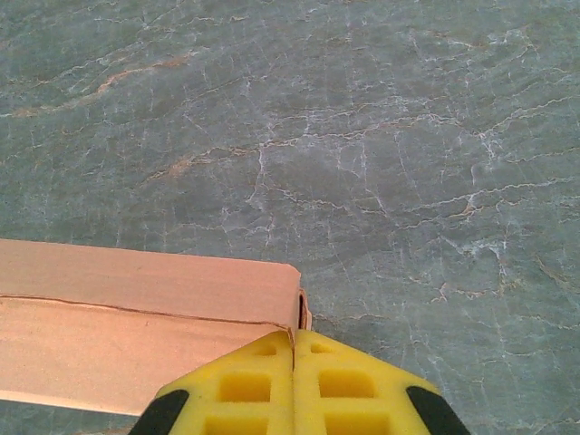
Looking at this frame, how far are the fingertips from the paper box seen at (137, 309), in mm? 42mm
